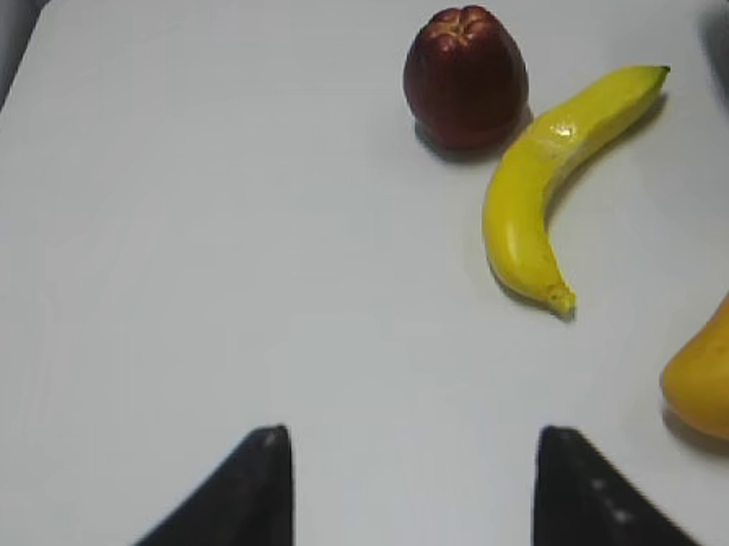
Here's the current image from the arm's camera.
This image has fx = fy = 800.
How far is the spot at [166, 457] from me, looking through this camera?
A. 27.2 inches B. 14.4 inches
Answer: B.
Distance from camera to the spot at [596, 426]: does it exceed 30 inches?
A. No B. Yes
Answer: A.
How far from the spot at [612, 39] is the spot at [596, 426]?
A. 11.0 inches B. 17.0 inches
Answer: A.
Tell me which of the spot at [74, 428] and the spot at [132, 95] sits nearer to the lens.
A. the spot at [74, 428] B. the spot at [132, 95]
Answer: A.
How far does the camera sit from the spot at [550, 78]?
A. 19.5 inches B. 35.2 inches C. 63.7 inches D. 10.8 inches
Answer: A.
